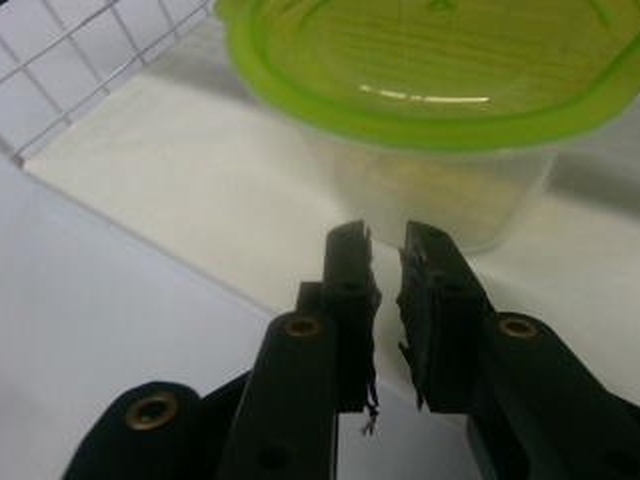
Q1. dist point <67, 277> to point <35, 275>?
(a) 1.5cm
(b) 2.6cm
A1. (a) 1.5cm

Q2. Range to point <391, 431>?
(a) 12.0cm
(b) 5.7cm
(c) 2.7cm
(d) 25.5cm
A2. (a) 12.0cm

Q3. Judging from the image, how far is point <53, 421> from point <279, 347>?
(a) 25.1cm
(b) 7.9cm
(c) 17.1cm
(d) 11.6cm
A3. (d) 11.6cm

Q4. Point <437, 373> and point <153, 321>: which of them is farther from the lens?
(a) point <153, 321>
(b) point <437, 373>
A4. (a) point <153, 321>

